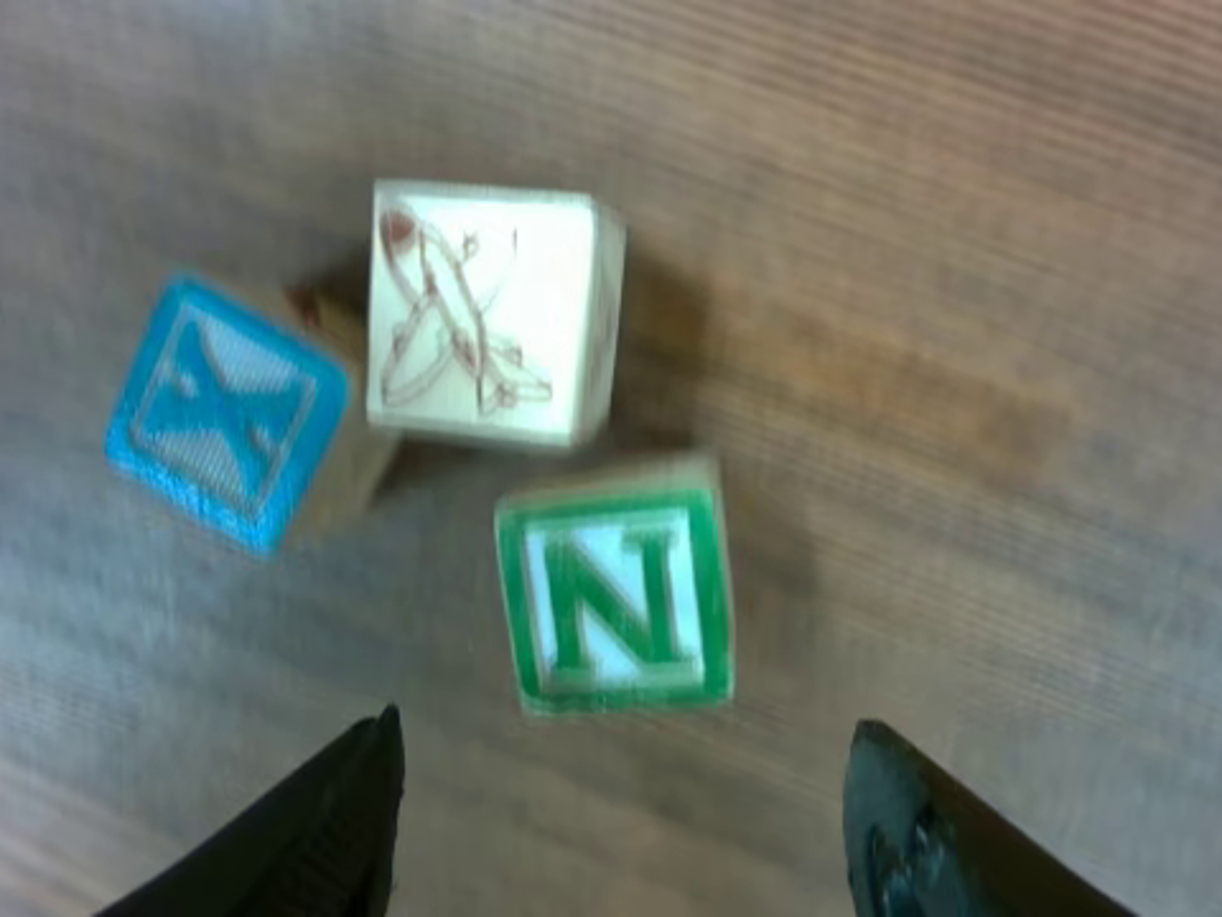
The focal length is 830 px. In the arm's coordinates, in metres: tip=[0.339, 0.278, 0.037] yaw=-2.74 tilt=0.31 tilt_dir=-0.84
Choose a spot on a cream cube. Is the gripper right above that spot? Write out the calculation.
Cream cube: pixel (497, 258)
Where the gripper would land: (635, 698)
Error right in the image ≈ -0.018 m
Error up in the image ≈ 0.058 m
Image right, in the arm's axes = (cos(yaw), sin(yaw)) = (cos(-2.74), sin(-2.74)) = (-0.920, -0.391)
Image up, in the arm's axes = (-sin(yaw), cos(yaw)) = (0.391, -0.920)
Move = error right * image right + error up * image up = -0.018 * (-0.920, -0.391) + 0.058 * (0.391, -0.920) = (0.039, -0.046) m
Target = tip + move = (0.339, 0.278) + (0.039, -0.046) = (0.378, 0.232) m
Length of the move = sqrt(0.039^2 + (-0.046)^2) = 0.060 m
Lined up (within 0.02 m)? 0.060 >= 0.02, so no
